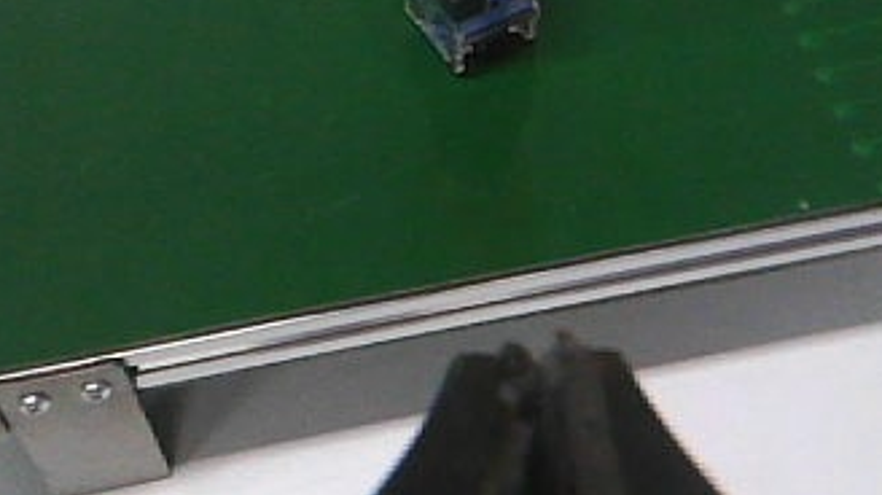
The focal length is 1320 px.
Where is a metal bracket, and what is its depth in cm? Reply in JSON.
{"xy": [76, 418], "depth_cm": 35.4}
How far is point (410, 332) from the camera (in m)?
0.36
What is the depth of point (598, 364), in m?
0.11
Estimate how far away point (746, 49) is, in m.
0.41
